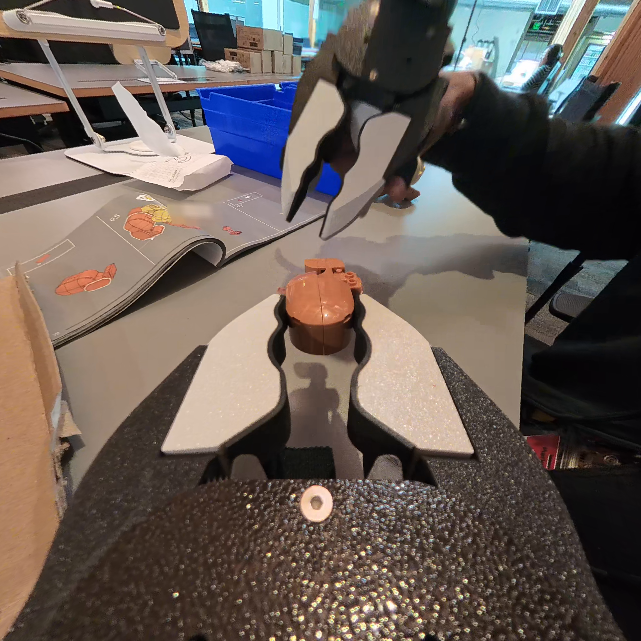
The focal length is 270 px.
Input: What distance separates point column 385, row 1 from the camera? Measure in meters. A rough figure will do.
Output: Roughly 0.17 m
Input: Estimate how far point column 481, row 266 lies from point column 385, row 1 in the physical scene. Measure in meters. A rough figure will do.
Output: Roughly 0.27 m
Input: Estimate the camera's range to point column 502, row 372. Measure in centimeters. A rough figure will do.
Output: Roughly 22 cm
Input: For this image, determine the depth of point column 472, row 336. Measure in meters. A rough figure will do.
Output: Roughly 0.25 m
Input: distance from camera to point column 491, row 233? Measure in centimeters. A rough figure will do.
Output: Roughly 41 cm
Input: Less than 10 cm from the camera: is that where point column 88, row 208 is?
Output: No
